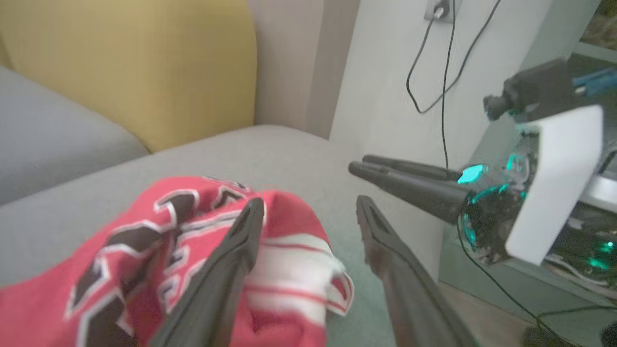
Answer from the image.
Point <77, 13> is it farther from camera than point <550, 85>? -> Yep.
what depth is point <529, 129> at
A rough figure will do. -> 0.14 m.
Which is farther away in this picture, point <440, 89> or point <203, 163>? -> Point <440, 89>.
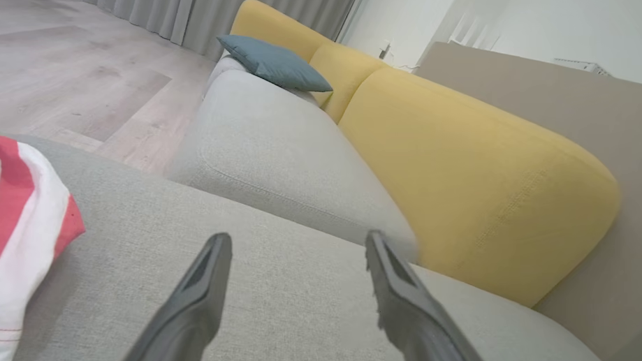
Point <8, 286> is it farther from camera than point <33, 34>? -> Nope.
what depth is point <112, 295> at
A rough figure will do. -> 0.24 m.
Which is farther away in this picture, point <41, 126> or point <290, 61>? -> Point <290, 61>.
